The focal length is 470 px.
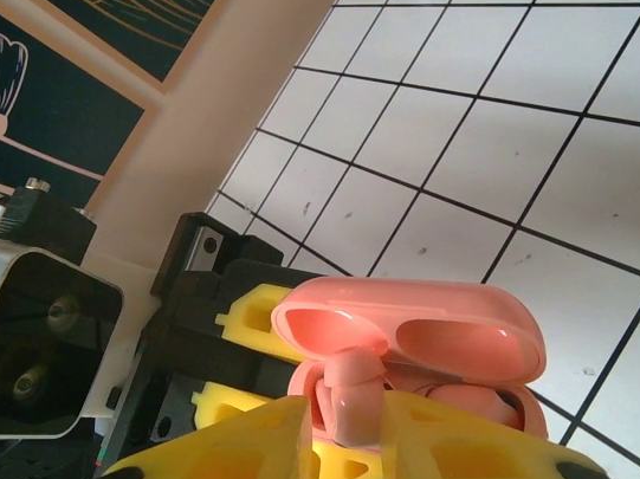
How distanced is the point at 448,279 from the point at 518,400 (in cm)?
27.7

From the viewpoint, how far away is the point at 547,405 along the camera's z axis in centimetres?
28.9

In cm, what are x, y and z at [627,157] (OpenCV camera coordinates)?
(21.4, -5.7, 31.7)

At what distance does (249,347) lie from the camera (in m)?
0.142

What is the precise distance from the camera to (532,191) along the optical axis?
0.353 m

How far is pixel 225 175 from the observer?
2.134 feet

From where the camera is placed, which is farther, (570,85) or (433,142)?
(433,142)

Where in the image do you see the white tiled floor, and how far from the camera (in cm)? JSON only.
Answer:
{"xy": [571, 157], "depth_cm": 34.3}

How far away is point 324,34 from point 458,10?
0.206 m

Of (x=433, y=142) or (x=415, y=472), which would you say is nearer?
(x=415, y=472)

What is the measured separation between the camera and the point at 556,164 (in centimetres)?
34.8

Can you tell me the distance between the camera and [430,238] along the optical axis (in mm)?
396

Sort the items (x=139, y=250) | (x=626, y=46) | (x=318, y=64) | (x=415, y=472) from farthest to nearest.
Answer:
(x=139, y=250) → (x=318, y=64) → (x=626, y=46) → (x=415, y=472)

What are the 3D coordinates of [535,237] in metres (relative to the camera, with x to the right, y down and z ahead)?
(0.158, -0.002, 0.337)

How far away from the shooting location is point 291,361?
0.476 ft

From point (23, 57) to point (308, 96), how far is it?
1.074 feet

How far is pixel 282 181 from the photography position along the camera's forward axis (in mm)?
562

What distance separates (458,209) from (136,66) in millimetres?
458
